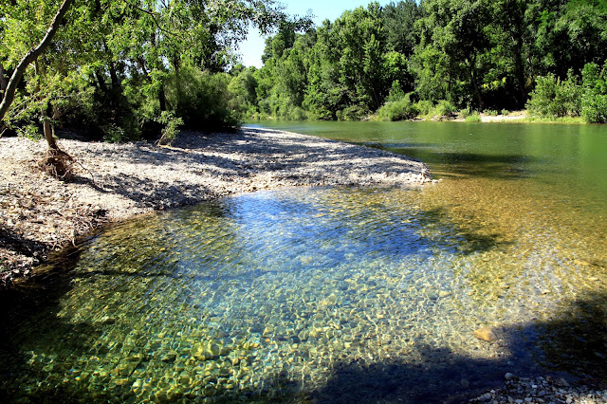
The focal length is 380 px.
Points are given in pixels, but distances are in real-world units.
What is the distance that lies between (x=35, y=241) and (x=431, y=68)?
64.4m

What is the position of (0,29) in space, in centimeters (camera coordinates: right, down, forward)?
(-832, -472, 1047)

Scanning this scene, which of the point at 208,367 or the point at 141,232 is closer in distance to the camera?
the point at 208,367

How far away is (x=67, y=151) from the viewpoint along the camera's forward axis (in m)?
14.5

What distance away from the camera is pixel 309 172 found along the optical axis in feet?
55.9

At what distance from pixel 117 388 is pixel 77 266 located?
4197 mm

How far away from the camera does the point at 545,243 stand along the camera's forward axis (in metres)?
8.37

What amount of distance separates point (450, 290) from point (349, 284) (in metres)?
1.68

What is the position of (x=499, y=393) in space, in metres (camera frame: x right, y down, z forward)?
(2.08, 2.03, 4.05)

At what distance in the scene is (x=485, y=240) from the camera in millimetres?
8680

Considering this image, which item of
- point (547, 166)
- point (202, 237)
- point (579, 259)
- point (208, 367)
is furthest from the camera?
point (547, 166)

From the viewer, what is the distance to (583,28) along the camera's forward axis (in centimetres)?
4562

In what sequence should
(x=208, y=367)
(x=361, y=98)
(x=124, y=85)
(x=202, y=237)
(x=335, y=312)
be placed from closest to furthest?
(x=208, y=367) < (x=335, y=312) < (x=202, y=237) < (x=124, y=85) < (x=361, y=98)

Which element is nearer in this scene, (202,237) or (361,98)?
(202,237)

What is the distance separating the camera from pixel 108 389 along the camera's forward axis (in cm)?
428

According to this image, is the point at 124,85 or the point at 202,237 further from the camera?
the point at 124,85

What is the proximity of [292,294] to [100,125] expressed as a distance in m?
17.6

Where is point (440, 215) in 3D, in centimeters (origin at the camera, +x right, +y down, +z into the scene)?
(386, 39, 1073)

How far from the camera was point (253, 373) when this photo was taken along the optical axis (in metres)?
4.54

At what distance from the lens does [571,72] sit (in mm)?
45406

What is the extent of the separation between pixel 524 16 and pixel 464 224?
189 ft

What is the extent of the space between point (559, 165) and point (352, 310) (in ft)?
55.6

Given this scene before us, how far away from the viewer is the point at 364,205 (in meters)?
12.0
